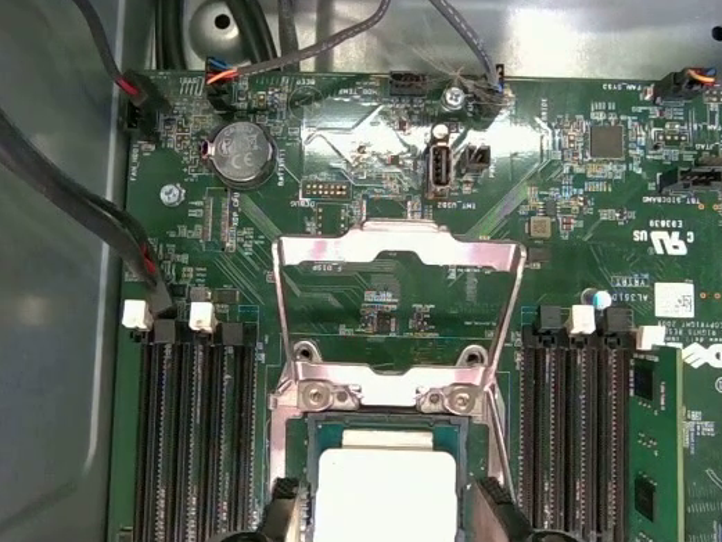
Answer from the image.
How far from the camera would you say the green circuit board @ (340, 151) is in metres?
0.185 metres.

Does pixel (647, 538) sit beyond the 0.078 metres mark from the camera? True or false?
True.

how far away is pixel (71, 28) from the camera in this shot
Give it in metres.
0.154 metres.

What's the distance to pixel (717, 395) from the camera position in metres?
0.177 metres.

